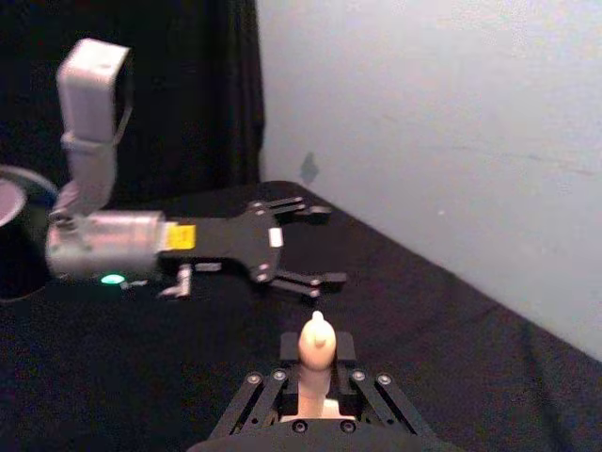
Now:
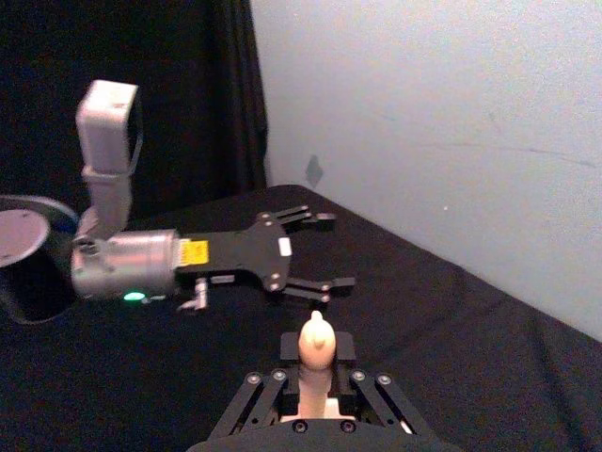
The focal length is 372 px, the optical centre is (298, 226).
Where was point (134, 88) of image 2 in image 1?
[125, 50]
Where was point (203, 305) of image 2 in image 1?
[185, 292]
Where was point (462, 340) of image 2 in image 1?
[451, 346]
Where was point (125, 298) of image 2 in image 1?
[103, 280]
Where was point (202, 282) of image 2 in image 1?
[186, 268]
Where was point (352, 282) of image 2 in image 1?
[343, 278]
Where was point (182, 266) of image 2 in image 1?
[167, 250]
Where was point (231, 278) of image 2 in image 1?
[218, 266]
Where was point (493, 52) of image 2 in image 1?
[499, 55]
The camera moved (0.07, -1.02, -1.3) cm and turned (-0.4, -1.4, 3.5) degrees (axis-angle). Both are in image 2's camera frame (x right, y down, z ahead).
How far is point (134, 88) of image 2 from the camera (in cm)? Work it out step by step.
In image 1: (125, 50)
Lens distortion: small
Corrected for the turn = (125, 50) rotated by (0.4, 1.4, -3.5) degrees = (125, 59)
Shift in y = 59 − 88 = -29 px
Pixels from centre = 59 − 226 = -167 px
Depth = (focal length × move down − pixels from centre × move ahead) / shift = (372 × (-1.02) − (-167) × (-1.3)) / (-29) = (-379.44 − 217.1) / (-29) = -596.54 / (-29) = 20.6 cm
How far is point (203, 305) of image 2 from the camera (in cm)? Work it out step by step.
In image 1: (185, 292)
Lens distortion: small
Corrected for the turn = (185, 292) rotated by (0.4, 1.4, -3.5) degrees = (199, 295)
Shift in y = 295 − 305 = -10 px
Pixels from centre = 295 − 226 = 69 px
Depth = (focal length × move down − pixels from centre × move ahead) / shift = (372 × (-1.02) − 69 × (-1.3)) / (-10) = (-379.44 − (-89.7)) / (-10) = -289.74 / (-10) = 29.0 cm
